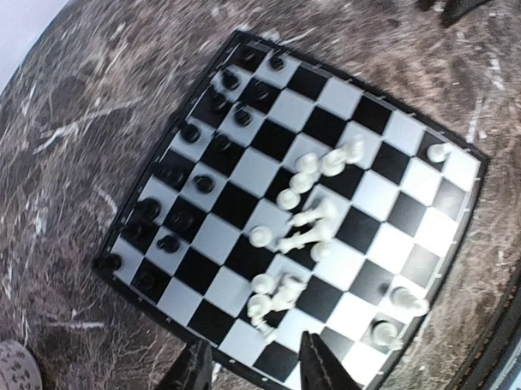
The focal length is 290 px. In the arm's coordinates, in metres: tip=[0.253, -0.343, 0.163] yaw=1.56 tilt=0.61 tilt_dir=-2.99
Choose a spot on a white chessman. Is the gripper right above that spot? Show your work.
White chessman: at (402, 298)
Spot straight below the gripper: (274, 293)
Offset right in the picture ~ 0.103 m
Offset up in the picture ~ -0.011 m
Picture right, in the arm's axes = (cos(yaw), sin(yaw)) = (cos(1.56), sin(1.56)) = (0.011, 1.000)
Picture up, in the arm's axes = (-sin(yaw), cos(yaw)) = (-1.000, 0.011)
Move = offset right * picture right + offset up * picture up = 0.103 * (0.011, 1.000) + (-0.011) * (-1.000, 0.011) = (0.012, 0.103) m
Target = tip + move = (0.253, -0.343) + (0.012, 0.103) = (0.265, -0.240) m
Length of the move = sqrt(0.012**2 + 0.103**2) = 0.104 m
Lined up (within 0.02 m)? 0.104 >= 0.02, so no
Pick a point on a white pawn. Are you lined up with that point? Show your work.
White pawn: at (326, 210)
Spot straight below the gripper: (274, 293)
Offset right in the picture ~ 0.039 m
Offset up in the picture ~ 0.061 m
Picture right, in the arm's axes = (cos(yaw), sin(yaw)) = (cos(1.56), sin(1.56)) = (0.011, 1.000)
Picture up, in the arm's axes = (-sin(yaw), cos(yaw)) = (-1.000, 0.011)
Move = offset right * picture right + offset up * picture up = 0.039 * (0.011, 1.000) + 0.061 * (-1.000, 0.011) = (-0.061, 0.040) m
Target = tip + move = (0.253, -0.343) + (-0.061, 0.040) = (0.192, -0.303) m
Length of the move = sqrt((-0.061)**2 + 0.040**2) = 0.073 m
Lined up (within 0.02 m)? 0.073 >= 0.02, so no
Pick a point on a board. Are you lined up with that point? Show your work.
Board: at (405, 206)
Spot straight below the gripper: (274, 293)
Offset right in the picture ~ 0.110 m
Offset up in the picture ~ 0.063 m
Picture right, in the arm's axes = (cos(yaw), sin(yaw)) = (cos(1.56), sin(1.56)) = (0.011, 1.000)
Picture up, in the arm's axes = (-sin(yaw), cos(yaw)) = (-1.000, 0.011)
Move = offset right * picture right + offset up * picture up = 0.110 * (0.011, 1.000) + 0.063 * (-1.000, 0.011) = (-0.062, 0.111) m
Target = tip + move = (0.253, -0.343) + (-0.062, 0.111) = (0.191, -0.232) m
Length of the move = sqrt((-0.062)**2 + 0.111**2) = 0.127 m
Lined up (within 0.02 m)? 0.127 >= 0.02, so no
